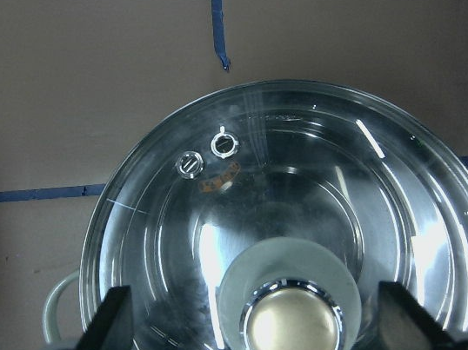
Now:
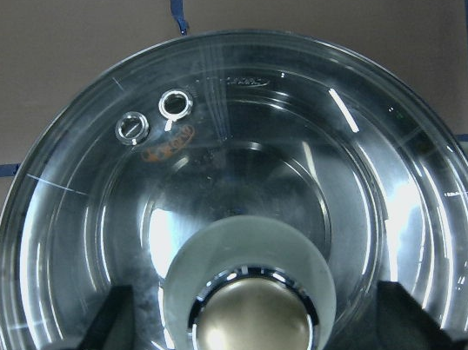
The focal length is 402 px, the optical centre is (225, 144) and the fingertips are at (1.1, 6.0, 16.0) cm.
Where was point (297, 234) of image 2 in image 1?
[328, 252]
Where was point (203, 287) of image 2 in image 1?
[251, 295]
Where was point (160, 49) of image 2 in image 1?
[210, 97]
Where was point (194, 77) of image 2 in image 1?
[238, 117]
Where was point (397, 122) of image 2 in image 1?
[416, 153]
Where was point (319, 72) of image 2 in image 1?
[346, 111]
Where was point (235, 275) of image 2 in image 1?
[276, 286]
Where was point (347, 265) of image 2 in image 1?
[378, 277]
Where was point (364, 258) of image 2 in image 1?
[394, 271]
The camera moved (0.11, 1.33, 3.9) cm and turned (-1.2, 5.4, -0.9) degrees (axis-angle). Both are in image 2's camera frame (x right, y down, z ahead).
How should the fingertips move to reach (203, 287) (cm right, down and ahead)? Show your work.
Same point in image 1: (251, 295)
Lens distortion: small
Without the rotation = (251, 295) rotated by (1.2, -5.4, 0.9) degrees = (211, 285)
Parallax in x = 211 − 203 = 8 px, too small to triangulate
Depth ≈ 14.0 cm
Right of the camera = (x − centre x) × depth ÷ focal length = (203 − 225) × 14.0 ÷ 402 = -0.8 cm
Down from the camera = (y − centre y) × depth ÷ focal length = (287 − 144) × 14.0 ÷ 402 = 5.0 cm
From the fingertips = (right, down, depth) − fingertips = (-0.8, 5.0, 14.0) − (1.1, 6.0, 16.0) = (-1.9, -1.0, -2.0) cm
Between the fingers? maybe
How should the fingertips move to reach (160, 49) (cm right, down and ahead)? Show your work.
Same point in image 1: (210, 97)
Lens distortion: small
Without the rotation = (210, 97) rotated by (1.2, -5.4, 0.9) degrees = (173, 87)
Parallax in y = 87 − 49 = 38 px
Pixels from centre = 87 − 144 = -57 px
Depth = (focal length × move down − pixels from centre × move ahead) ÷ parallax = (402 × 1.33 − (-57) × 3.9) ÷ 38 = (534.66 − (-222.3)) ÷ 38 = 756.96 ÷ 38 = 19.9 cm
Right of the camera = (x − centre x) × depth ÷ focal length = (160 − 225) × 19.9 ÷ 402 = -3.2 cm
Down from the camera = (y − centre y) × depth ÷ focal length = (49 − 144) × 19.9 ÷ 402 = -4.7 cm
From the fingertips = (right, down, depth) − fingertips = (-3.2, -4.7, 19.9) − (1.1, 6.0, 16.0) = (-4.3, -10.7, 3.9) cm
Between the fingers? no
